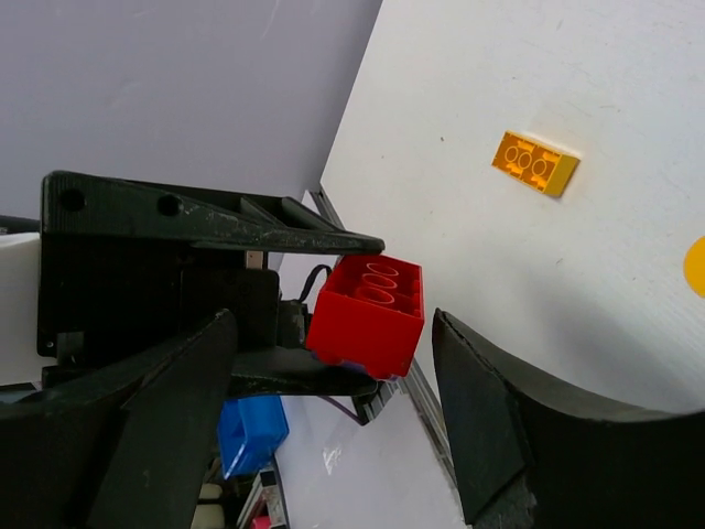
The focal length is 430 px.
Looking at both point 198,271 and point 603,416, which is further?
point 198,271

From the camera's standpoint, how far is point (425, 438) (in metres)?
0.472

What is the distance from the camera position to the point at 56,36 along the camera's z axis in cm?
53.5

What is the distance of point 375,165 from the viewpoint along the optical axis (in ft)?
1.961

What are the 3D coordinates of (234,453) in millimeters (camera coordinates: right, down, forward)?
(-259, 398, 935)

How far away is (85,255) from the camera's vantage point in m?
0.161

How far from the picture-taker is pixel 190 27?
573mm

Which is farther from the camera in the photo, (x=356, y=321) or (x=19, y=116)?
(x=19, y=116)

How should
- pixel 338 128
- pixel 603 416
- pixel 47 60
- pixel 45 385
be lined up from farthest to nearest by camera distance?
pixel 338 128 > pixel 47 60 > pixel 45 385 > pixel 603 416

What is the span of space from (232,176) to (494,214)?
0.491 meters

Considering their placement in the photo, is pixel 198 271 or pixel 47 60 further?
pixel 47 60

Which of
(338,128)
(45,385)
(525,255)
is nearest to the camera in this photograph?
(45,385)

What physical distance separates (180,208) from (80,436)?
0.355 ft

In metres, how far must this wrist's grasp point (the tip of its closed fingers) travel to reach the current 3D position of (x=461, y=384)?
0.054

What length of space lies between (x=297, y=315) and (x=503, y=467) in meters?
0.480

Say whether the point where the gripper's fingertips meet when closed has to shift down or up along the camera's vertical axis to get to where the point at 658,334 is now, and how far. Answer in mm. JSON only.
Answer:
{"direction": "down", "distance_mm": 24}

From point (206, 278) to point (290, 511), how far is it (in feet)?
2.552

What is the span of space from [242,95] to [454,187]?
0.386 m

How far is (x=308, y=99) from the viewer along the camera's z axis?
2.276 feet

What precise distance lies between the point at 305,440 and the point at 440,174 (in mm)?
535

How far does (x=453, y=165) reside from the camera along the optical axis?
1.493 ft

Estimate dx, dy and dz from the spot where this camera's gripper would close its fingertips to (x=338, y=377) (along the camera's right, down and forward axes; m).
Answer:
(0.001, 0.023, 0.009)

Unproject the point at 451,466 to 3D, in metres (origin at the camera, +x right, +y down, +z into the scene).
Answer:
(0.100, 0.200, 0.437)

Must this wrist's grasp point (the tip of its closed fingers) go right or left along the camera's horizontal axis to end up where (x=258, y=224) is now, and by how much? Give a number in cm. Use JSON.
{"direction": "left", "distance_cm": 2.8}

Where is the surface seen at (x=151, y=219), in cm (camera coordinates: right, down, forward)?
(-7.3, -1.8, 15.5)

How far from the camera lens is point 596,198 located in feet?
1.030

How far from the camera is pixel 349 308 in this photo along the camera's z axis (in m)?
0.127
